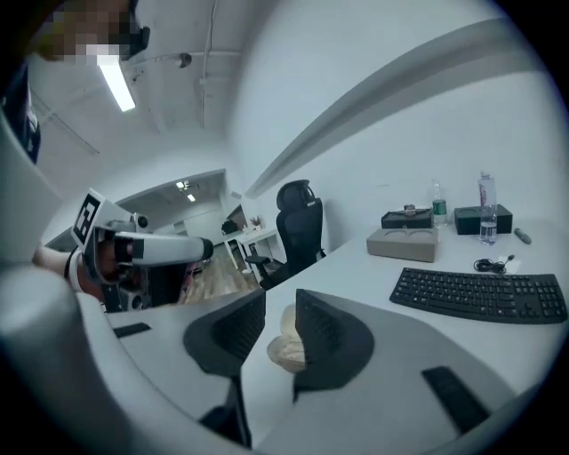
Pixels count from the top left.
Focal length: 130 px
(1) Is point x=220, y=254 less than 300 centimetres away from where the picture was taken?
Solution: Nope
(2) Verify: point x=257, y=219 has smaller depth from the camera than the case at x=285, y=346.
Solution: Nope
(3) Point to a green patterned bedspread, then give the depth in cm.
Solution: I don't see a green patterned bedspread.
